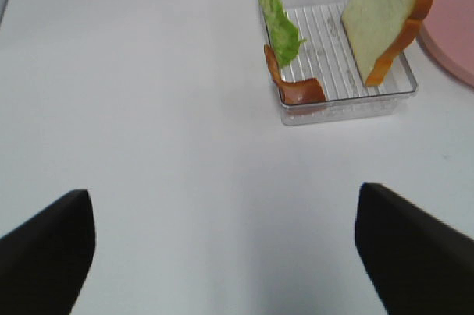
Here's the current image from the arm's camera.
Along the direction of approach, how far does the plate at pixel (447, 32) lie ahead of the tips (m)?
Looks like 0.356 m.
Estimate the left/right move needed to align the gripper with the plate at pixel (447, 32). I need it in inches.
Just about 10.6 in to the right.
